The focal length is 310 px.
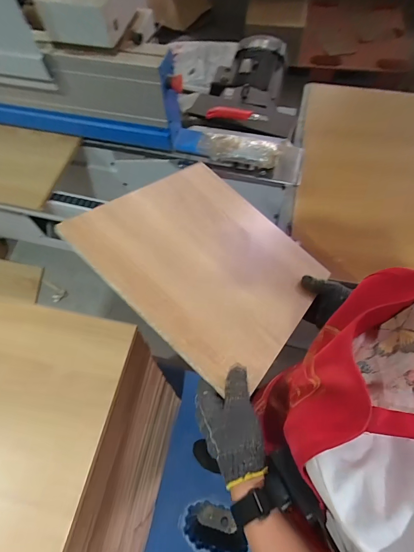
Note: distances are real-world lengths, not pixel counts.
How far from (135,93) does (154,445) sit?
0.937 m

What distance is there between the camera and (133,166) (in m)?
0.962

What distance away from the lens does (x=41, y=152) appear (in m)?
0.891

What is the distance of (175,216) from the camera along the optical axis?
1.901ft

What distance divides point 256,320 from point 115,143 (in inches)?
26.97

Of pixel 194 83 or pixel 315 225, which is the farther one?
pixel 194 83

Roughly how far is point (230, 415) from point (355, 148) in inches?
39.35

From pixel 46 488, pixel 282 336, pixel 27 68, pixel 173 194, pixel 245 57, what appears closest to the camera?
pixel 46 488

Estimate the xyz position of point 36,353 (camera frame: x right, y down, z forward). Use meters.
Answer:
(-0.247, 0.112, 0.457)

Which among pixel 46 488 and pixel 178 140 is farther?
pixel 178 140

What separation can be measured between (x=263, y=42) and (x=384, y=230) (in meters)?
0.811

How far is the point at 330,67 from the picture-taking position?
2141mm

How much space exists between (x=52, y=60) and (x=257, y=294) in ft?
2.362

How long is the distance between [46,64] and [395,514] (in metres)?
0.979

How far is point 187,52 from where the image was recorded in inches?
58.54

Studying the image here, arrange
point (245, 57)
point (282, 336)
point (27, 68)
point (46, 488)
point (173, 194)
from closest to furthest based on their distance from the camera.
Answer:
point (46, 488), point (282, 336), point (173, 194), point (27, 68), point (245, 57)

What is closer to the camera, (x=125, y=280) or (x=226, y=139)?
(x=125, y=280)

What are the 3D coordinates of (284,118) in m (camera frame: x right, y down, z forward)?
(0.226, -0.457, 0.917)

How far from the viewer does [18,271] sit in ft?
5.644

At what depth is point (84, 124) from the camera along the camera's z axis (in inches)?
34.33

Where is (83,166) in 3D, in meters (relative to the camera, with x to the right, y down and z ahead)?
(-0.406, -0.360, 1.035)

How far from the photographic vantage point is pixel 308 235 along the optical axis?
33.41 inches

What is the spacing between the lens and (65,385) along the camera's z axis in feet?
1.443
